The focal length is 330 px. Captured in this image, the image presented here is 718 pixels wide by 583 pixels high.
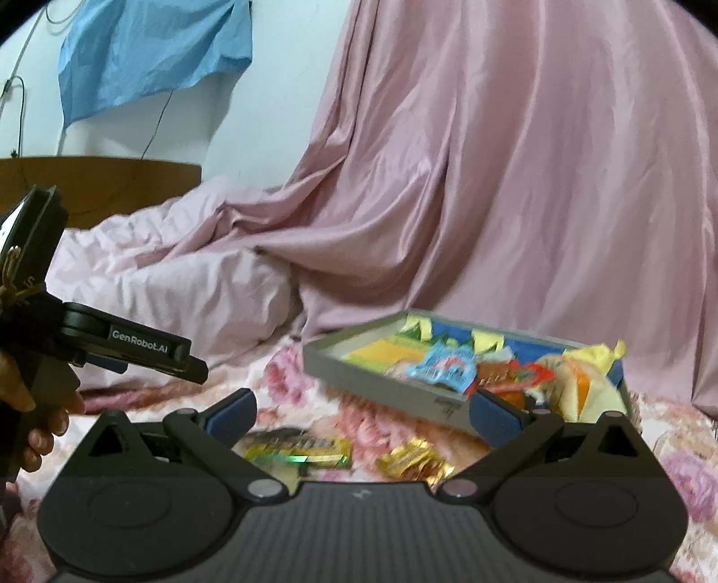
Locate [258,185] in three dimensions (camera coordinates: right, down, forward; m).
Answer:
(-0.365, -0.443, 1.061)

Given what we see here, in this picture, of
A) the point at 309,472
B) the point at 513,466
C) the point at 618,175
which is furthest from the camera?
the point at 618,175

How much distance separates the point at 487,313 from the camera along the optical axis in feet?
1.932

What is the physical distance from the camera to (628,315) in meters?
0.441

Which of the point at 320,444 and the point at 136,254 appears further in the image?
the point at 136,254

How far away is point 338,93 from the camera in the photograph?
57.2 cm

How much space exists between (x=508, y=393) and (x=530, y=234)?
1.286 ft

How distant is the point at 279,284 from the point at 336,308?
4.25 inches

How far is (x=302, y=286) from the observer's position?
0.557 meters

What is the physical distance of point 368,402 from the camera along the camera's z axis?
36.6 cm

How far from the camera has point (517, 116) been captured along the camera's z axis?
0.529m

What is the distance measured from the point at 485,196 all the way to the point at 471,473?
607 millimetres

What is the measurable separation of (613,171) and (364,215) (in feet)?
1.475

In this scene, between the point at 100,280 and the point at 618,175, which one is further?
the point at 618,175

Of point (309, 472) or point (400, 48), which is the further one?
point (400, 48)

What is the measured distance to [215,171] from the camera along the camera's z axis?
1.240 metres

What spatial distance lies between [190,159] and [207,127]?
0.608 ft

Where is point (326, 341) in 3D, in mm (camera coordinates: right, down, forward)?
(-44, 35, 404)

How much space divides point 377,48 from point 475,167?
356 mm

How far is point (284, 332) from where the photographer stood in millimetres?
582

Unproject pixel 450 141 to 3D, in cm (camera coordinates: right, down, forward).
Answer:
(15.1, -29.7, 50.7)

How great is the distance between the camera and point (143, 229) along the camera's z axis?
640 millimetres

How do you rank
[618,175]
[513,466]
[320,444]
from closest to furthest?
1. [513,466]
2. [320,444]
3. [618,175]
